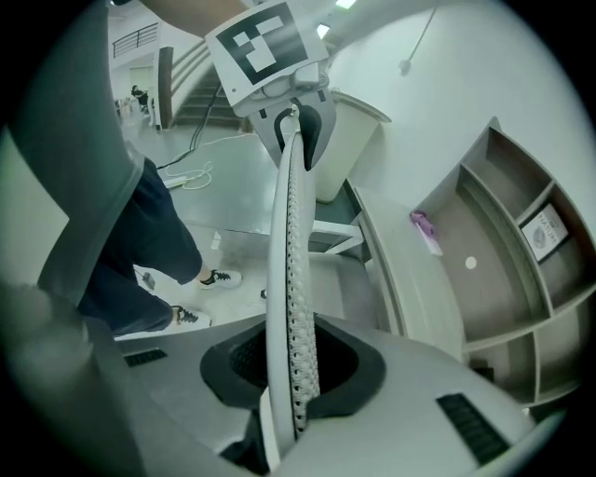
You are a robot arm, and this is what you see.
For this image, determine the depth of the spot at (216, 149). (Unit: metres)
1.185 m.
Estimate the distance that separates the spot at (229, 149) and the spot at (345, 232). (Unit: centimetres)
148.2 cm.
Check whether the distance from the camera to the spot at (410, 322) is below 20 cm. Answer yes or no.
No.
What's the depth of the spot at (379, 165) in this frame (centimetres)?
94.2 cm.
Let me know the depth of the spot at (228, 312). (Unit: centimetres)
74.4 cm.
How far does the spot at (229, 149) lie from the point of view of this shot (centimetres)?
124.8 cm.
